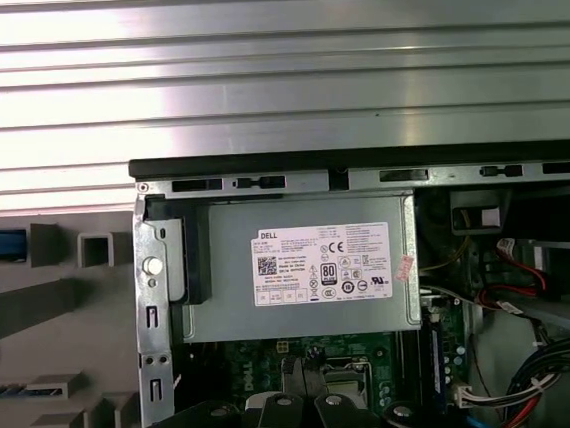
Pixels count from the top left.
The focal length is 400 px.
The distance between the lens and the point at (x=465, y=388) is 13.4 in.
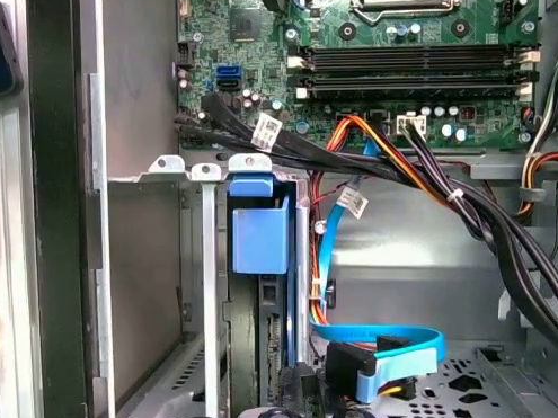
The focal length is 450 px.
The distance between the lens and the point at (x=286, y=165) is 10.1 in.
